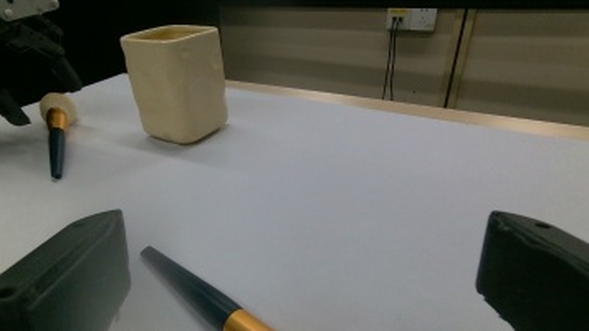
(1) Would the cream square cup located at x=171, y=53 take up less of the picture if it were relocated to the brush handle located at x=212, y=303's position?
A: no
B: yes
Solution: A
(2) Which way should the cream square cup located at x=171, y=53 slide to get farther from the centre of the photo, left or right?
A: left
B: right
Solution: A
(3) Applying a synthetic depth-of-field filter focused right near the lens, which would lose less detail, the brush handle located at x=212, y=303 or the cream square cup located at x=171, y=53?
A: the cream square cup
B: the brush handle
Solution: B
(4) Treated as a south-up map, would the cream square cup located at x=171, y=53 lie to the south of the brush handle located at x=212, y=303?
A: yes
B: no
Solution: A
